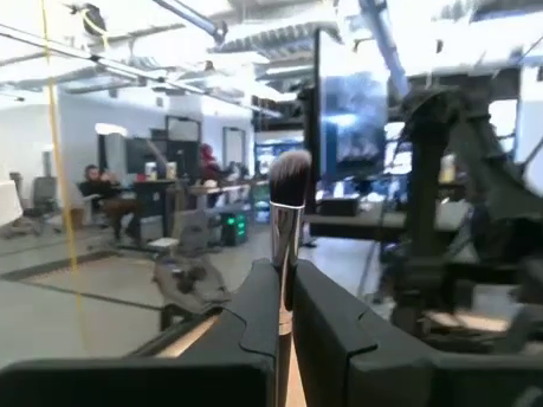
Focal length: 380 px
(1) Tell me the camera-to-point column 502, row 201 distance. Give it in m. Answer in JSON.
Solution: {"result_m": 0.4}
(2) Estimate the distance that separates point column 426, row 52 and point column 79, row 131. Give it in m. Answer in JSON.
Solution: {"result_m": 4.6}
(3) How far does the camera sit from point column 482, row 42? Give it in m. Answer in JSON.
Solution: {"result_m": 4.6}
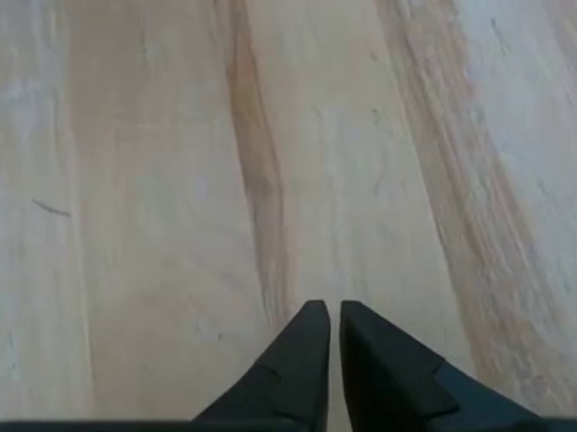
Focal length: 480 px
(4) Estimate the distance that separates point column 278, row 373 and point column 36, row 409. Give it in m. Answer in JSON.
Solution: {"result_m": 0.1}
